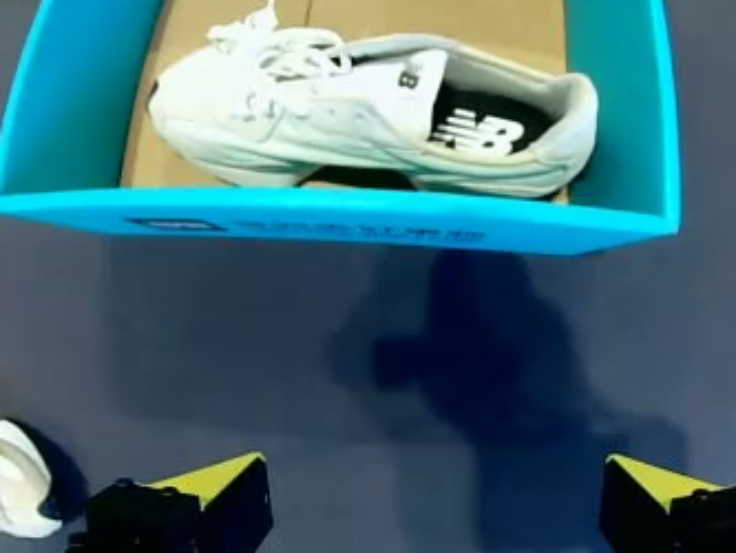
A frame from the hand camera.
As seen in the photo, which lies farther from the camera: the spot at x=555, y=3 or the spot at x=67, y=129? spot at x=555, y=3
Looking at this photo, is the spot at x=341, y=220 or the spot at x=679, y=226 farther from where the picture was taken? spot at x=679, y=226
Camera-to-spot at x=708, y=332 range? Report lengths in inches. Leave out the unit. 12.2
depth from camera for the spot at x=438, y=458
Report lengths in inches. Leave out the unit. 12.7
